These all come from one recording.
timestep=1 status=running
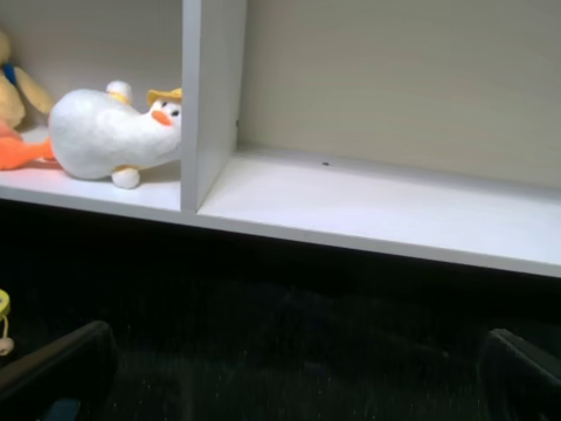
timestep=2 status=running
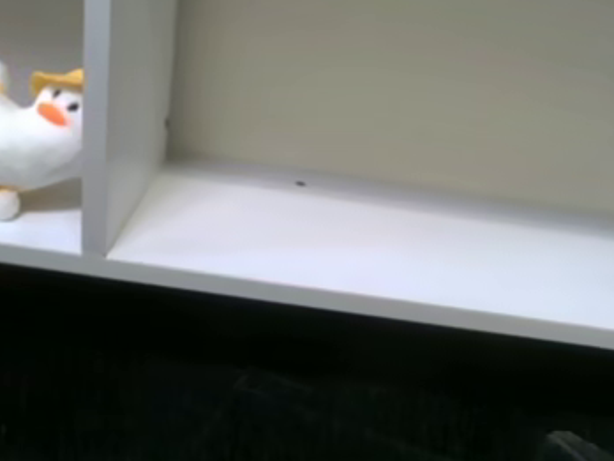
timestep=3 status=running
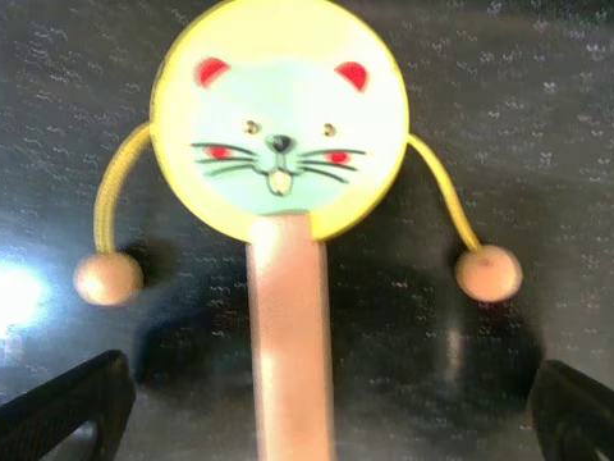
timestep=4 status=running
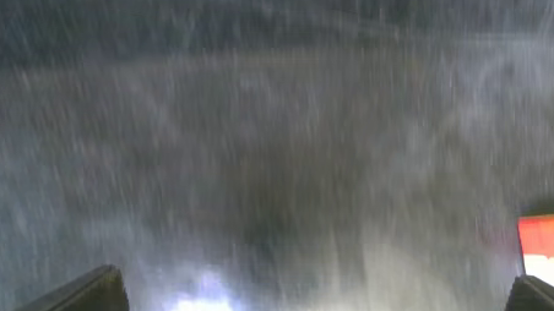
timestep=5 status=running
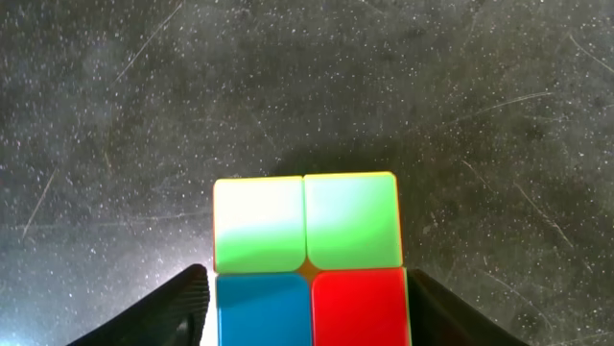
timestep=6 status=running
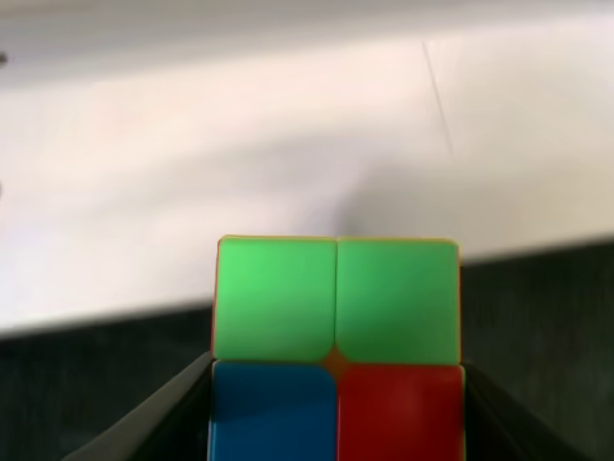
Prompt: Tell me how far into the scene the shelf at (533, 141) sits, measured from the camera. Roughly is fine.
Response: Around 23 cm.

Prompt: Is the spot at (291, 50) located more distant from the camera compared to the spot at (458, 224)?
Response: yep

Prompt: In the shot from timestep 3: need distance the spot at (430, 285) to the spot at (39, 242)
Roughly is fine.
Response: Roughly 9 cm in a straight line.

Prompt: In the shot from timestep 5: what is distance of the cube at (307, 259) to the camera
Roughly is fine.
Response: About 8 cm.

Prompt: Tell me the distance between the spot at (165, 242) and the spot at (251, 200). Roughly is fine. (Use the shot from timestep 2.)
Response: Roughly 10 cm in a straight line.

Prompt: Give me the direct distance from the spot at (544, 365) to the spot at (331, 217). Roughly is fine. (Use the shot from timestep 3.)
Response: 6 cm or so.

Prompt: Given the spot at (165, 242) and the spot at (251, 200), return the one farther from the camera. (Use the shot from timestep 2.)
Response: The spot at (251, 200) is farther.

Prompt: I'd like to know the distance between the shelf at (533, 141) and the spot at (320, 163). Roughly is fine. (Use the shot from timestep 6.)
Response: They're about 12 cm apart.

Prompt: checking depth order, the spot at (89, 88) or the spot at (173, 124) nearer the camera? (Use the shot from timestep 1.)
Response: the spot at (173, 124)

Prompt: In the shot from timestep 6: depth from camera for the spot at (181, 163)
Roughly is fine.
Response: About 24 cm.

